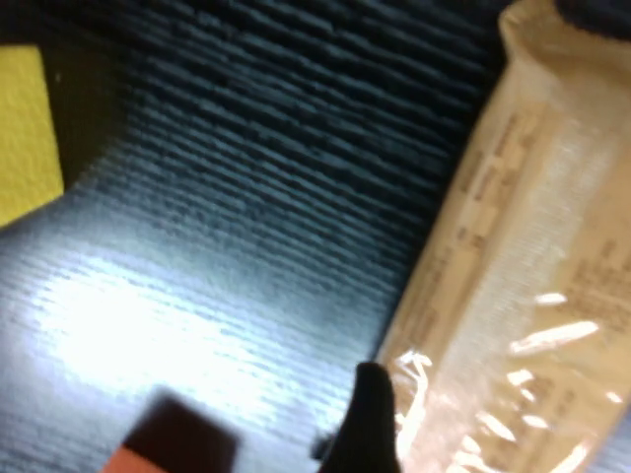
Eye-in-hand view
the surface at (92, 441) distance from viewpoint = 17.3 cm
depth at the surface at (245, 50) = 12.7 cm
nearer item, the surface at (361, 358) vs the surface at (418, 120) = The surface at (418, 120)
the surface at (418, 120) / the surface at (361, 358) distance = 6.2 cm
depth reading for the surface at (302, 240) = 14.1 cm
